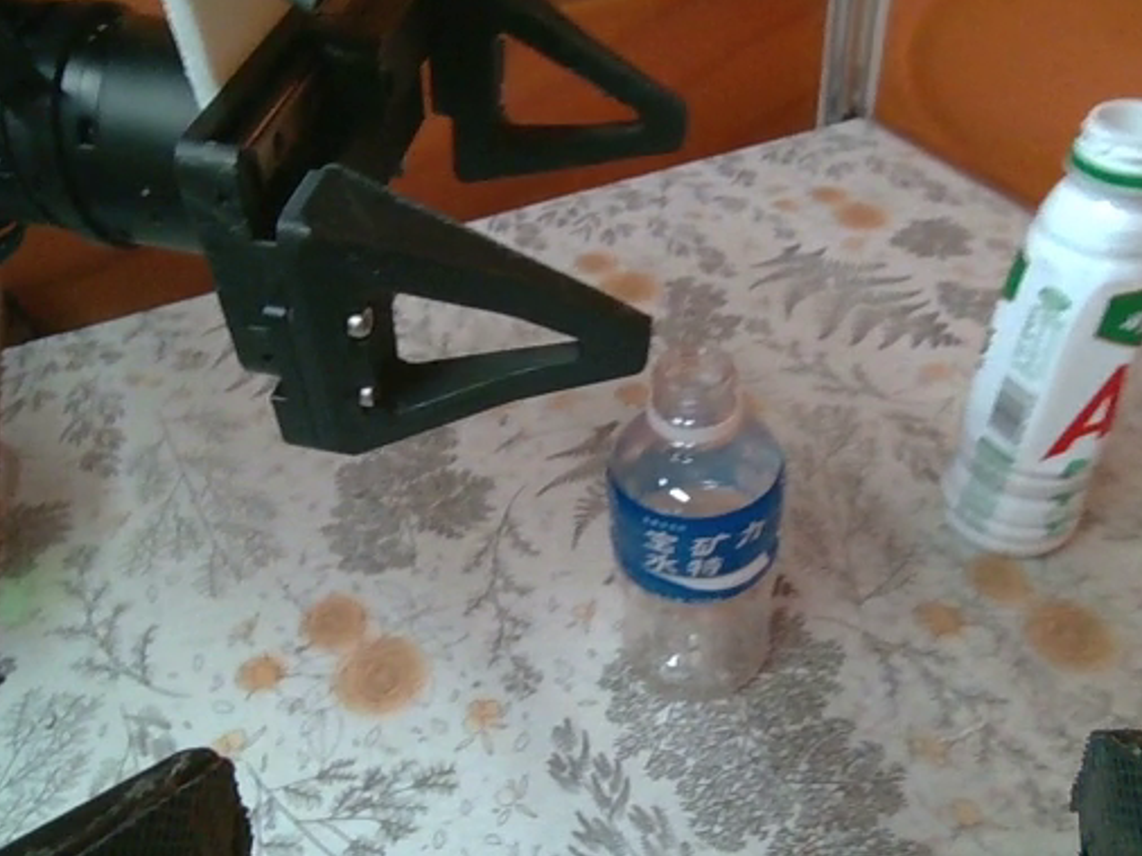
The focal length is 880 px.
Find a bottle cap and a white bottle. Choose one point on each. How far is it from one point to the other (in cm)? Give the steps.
Bottle cap: at (1134, 143), depth: about 29.5 cm
White bottle: at (1084, 283), depth: about 31.9 cm
Gap across the image: about 4.2 cm
Depth gap = 31.9 - 29.5 = 2.4 cm
Total distance = sqrt(gap across the image^2 + depth gap^2) = sqrt(4.2^2 + 2.4^2) = 4.8 cm
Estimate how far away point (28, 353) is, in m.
0.58
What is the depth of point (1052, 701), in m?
0.36
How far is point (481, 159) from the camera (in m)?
0.28
